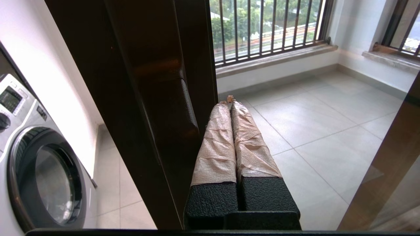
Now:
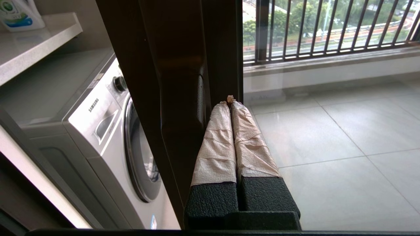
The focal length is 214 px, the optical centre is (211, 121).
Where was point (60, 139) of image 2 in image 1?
out of view
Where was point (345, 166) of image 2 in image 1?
[276, 161]
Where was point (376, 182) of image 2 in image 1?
[303, 171]
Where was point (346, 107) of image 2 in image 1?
[274, 104]
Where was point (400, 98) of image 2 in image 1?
[316, 91]
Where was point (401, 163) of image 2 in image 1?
[321, 149]
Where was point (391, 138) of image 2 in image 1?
[312, 128]
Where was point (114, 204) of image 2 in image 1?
out of view
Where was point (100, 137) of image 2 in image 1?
out of view
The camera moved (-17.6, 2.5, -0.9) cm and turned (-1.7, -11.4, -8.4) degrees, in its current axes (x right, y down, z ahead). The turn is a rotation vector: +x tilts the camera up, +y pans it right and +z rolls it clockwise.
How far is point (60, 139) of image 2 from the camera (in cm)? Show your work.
In image 1: out of view, so can't triangulate
Estimated depth ≈ 53.8 cm
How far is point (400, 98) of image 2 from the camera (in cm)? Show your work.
In image 1: (316, 91)
Lens distortion: small
With the camera's turn undone = (316, 91) rotated by (1.7, 11.4, 8.4) degrees = (380, 101)
Shift in x = 380 − 400 = -20 px
Pixels from centre = 380 − 211 = 169 px
Depth = (focal length × move right − pixels from centre × move ahead) ÷ shift = (214 × (-17.6) − 169 × (-0.9)) ÷ (-20) = (-3766.4 − (-152.1)) ÷ (-20) = -3614.3 ÷ (-20) = 180.7 cm
